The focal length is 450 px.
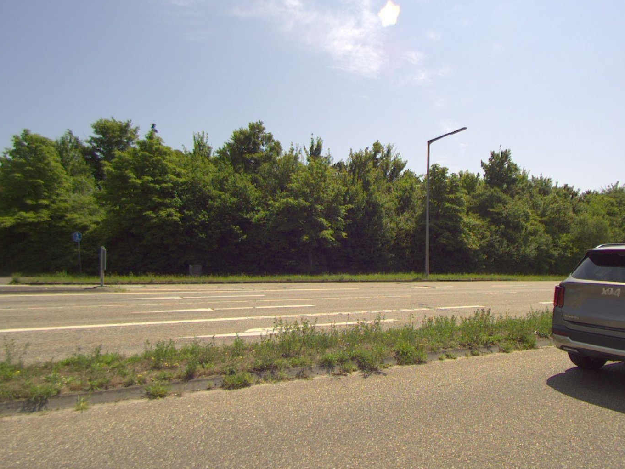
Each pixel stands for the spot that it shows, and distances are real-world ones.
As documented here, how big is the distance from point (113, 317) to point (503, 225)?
36.7 metres

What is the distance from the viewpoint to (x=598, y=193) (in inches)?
2087

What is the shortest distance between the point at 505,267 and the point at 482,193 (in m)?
7.04

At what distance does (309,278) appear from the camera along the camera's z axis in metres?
25.4

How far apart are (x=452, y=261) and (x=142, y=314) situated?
29994mm

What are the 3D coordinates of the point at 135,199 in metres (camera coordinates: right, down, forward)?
(-10.90, -2.07, 28.48)

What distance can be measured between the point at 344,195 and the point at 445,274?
8.88 metres

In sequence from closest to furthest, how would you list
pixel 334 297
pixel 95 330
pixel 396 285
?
pixel 95 330
pixel 334 297
pixel 396 285

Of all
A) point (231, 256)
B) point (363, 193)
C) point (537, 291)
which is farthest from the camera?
point (363, 193)

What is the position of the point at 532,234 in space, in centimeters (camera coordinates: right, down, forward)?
(1973, 5, 3974)

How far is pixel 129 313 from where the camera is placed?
10522 mm

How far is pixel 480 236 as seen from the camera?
119ft

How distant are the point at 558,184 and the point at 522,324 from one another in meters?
53.7

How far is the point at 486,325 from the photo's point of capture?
24.2 ft

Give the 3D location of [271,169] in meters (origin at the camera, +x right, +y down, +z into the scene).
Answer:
(-2.88, -4.42, 32.60)

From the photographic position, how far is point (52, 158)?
33.5 m

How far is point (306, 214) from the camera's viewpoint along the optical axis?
2945 centimetres

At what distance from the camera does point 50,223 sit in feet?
103

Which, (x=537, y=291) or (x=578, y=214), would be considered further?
(x=578, y=214)

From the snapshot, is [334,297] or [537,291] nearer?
[537,291]

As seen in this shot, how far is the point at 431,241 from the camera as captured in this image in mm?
33505

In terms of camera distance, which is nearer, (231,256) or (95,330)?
(95,330)

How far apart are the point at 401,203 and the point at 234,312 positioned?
93.0 ft
